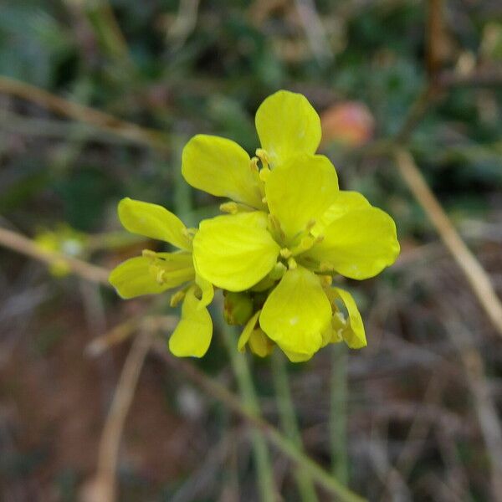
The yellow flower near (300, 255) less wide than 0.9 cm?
No.
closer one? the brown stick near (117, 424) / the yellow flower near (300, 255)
yellow flower
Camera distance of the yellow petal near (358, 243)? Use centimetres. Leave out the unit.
11.3
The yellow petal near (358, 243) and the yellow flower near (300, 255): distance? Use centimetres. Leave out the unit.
0.9
